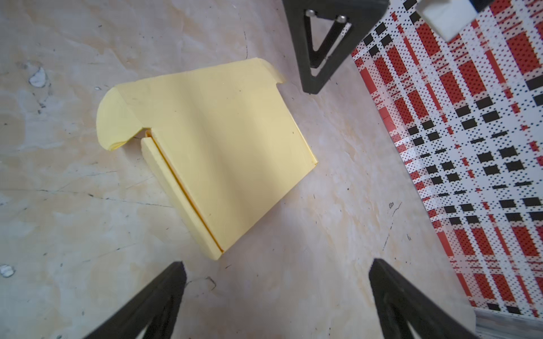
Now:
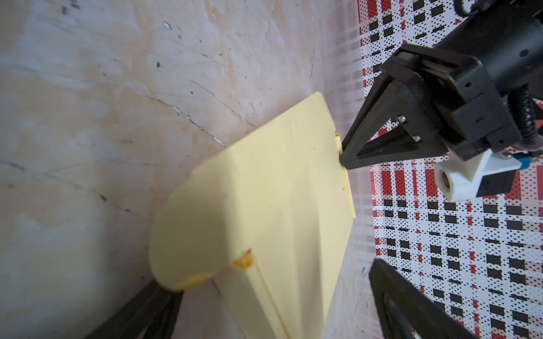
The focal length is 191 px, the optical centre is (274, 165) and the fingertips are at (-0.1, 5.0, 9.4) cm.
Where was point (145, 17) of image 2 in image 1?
[82, 91]
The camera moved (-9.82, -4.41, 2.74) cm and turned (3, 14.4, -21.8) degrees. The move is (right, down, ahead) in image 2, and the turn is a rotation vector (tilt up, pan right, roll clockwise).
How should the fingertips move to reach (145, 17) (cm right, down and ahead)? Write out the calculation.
Same point in image 1: (82, 91)
Lens distortion: small
Without the rotation = (82, 91) rotated by (-3, -14.4, 21.8) degrees = (23, -16)
Parallax in x = 23 - 145 = -122 px
Pixels from centre = 23 - 274 = -251 px
Depth = (focal length · move right - pixels from centre · move ahead) / parallax = (191 · (-9.82) - (-251) · 2.74) / (-122) = (-1875.62 - (-687.74)) / (-122) = -1187.88 / (-122) = 9.7 cm
Right of the camera ≈ -6.7 cm
Down from the camera ≈ -7.1 cm
From the fingertips = (right, down, depth) - fingertips = (-6.7, -7.1, 9.7) - (-0.1, 5.0, 9.4) = (-6.6, -12.1, 0.3) cm
Between the fingers? no
